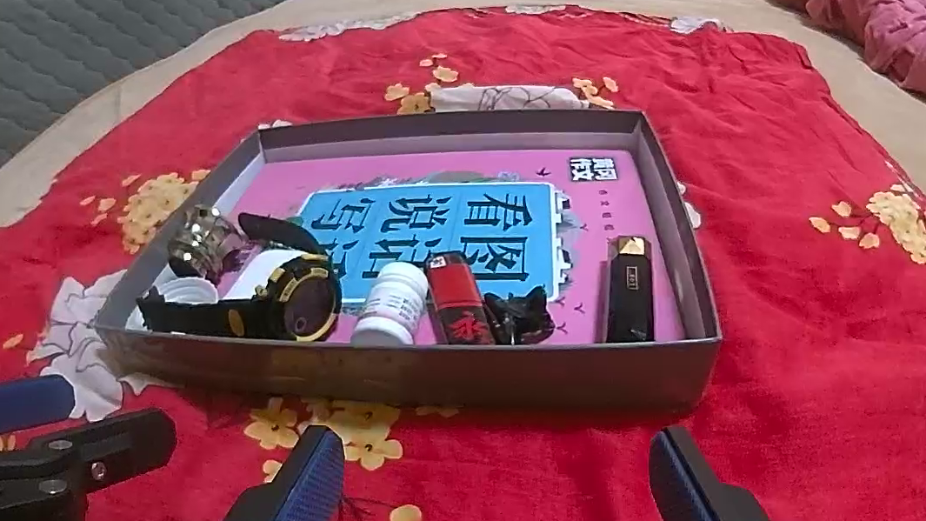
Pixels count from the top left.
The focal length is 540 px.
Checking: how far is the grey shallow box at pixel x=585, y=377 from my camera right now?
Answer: The camera is separated from the grey shallow box at pixel x=585, y=377 by 20.6 cm.
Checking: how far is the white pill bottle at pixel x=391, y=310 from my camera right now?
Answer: The camera is separated from the white pill bottle at pixel x=391, y=310 by 22.3 cm.
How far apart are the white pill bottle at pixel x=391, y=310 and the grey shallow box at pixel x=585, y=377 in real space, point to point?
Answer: From the white pill bottle at pixel x=391, y=310 to the grey shallow box at pixel x=585, y=377 it is 8.5 cm.
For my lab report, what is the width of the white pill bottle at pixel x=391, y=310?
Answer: To grasp the white pill bottle at pixel x=391, y=310, the gripper must open about 2.5 cm.
